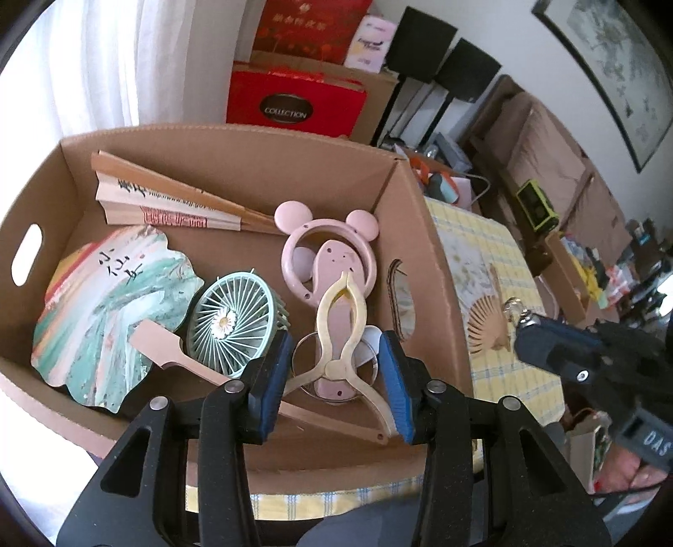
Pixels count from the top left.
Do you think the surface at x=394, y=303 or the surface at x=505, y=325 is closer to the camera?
The surface at x=394, y=303 is the nearer one.
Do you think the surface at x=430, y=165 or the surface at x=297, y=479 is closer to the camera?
The surface at x=297, y=479 is the nearer one.
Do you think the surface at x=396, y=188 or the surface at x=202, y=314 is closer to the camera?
The surface at x=202, y=314 is the nearer one.
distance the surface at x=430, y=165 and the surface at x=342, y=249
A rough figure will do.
approx 71 centimeters
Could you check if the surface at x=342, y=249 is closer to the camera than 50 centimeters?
Yes
